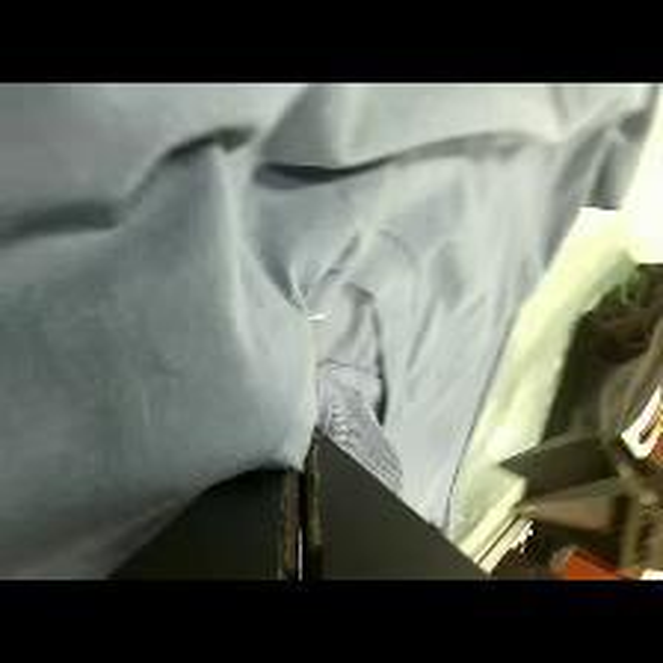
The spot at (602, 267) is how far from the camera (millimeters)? Approximately 592 mm.
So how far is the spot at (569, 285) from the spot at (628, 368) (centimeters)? Close to 10.3 cm.
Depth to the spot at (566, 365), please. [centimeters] The spot at (566, 365) sits about 62.1 cm away.
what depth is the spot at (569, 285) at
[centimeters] It's 53.8 cm away.
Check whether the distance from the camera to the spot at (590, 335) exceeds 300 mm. Yes.
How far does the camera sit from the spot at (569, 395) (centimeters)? Depth: 64.7 cm.
